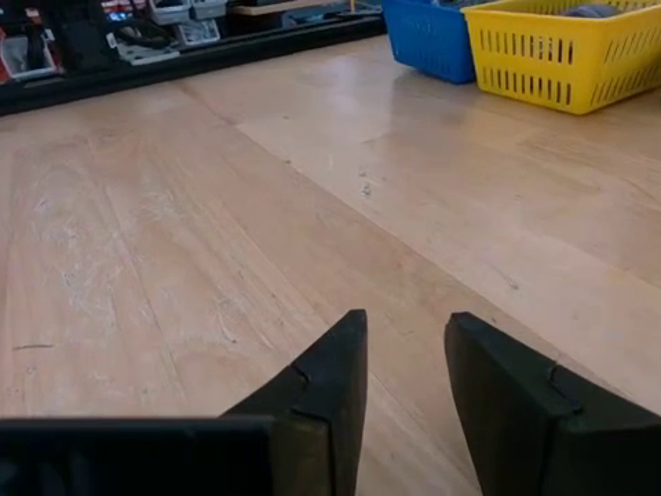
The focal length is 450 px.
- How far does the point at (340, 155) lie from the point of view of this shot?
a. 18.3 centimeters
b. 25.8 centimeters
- b
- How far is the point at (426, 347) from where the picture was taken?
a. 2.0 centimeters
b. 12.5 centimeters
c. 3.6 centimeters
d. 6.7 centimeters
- b
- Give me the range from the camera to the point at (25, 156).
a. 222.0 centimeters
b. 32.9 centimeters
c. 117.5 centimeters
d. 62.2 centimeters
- b
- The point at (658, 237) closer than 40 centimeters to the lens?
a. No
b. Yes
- b
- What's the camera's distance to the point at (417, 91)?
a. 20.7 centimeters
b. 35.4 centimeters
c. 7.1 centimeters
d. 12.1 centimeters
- b
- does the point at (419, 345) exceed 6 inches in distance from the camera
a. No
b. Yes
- a
